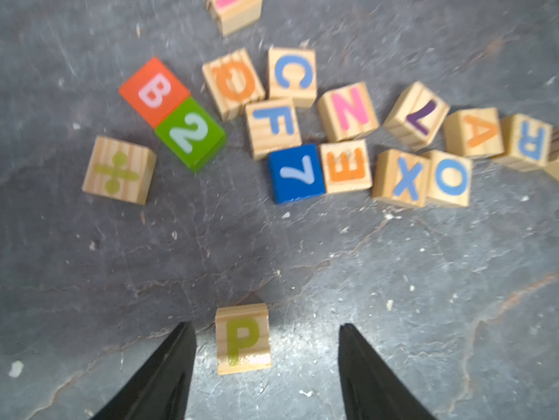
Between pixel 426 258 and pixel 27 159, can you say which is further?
pixel 426 258

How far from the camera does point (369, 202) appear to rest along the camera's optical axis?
16.6cm

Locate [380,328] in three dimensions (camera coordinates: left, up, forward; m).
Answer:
(-0.066, -0.072, 0.161)

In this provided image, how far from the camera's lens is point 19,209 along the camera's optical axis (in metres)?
0.13

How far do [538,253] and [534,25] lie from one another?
0.17 meters

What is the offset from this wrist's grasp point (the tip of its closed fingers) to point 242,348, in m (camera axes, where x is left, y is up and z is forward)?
(0.014, -0.023, 0.034)

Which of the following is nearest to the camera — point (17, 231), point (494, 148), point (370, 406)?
point (370, 406)

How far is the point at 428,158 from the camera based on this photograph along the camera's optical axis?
6.40 inches

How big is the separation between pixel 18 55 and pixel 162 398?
0.20 metres

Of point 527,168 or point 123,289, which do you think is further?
point 527,168

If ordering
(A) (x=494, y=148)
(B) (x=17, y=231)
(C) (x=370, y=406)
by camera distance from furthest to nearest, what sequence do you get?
(A) (x=494, y=148) > (B) (x=17, y=231) > (C) (x=370, y=406)

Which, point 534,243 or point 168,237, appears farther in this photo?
point 534,243

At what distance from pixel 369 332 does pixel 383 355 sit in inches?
0.66

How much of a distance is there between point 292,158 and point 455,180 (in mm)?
109

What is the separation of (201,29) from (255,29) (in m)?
0.04

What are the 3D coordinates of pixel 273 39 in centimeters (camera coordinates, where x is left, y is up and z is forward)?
(0.5, 11.0, 16.0)

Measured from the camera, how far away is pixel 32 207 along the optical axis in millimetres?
127

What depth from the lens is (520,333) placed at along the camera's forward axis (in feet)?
0.59

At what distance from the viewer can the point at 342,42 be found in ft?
0.56

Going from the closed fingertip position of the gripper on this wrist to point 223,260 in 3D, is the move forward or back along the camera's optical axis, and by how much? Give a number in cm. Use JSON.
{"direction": "forward", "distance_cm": 4.9}

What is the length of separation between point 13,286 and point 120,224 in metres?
0.07

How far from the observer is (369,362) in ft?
0.24

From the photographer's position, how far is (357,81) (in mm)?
170

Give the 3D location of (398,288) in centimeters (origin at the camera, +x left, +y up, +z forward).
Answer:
(-7.9, -4.9, 16.5)

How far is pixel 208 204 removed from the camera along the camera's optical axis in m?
0.15

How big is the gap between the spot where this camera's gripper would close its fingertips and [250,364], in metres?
0.05

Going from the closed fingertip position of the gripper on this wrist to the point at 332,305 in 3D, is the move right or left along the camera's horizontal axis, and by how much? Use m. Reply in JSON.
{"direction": "right", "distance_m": 0.040}
